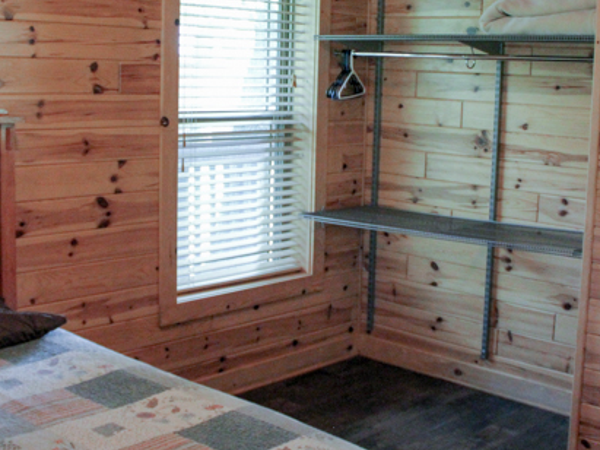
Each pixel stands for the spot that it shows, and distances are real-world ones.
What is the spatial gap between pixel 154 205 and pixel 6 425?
5.42ft

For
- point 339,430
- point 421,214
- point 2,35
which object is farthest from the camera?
point 421,214

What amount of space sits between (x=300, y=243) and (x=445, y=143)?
2.77ft

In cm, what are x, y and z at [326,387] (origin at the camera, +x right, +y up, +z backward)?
(12, -75, -433)

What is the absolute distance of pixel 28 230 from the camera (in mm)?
3348

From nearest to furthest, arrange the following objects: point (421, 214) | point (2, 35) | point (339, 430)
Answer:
point (2, 35) → point (339, 430) → point (421, 214)

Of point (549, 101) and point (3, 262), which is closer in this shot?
point (3, 262)

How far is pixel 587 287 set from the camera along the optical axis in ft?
10.8

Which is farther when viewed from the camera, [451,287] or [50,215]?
[451,287]

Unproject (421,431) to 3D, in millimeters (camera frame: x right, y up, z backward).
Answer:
(493, -839, -3842)

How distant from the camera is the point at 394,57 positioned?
14.3 feet

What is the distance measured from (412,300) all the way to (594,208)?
1.52 m

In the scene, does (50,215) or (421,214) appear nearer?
(50,215)

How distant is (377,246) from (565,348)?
1099 millimetres

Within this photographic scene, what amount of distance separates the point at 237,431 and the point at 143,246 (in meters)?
1.68

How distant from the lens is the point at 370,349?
481 cm

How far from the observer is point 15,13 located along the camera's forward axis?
3220mm

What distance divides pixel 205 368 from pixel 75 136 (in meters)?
1.23

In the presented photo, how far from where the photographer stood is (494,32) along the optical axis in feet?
12.3

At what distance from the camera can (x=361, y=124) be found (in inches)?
184

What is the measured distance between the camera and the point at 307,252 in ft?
14.9

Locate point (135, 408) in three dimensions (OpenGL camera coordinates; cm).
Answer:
(-41, -45, -233)

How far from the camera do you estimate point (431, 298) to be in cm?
455
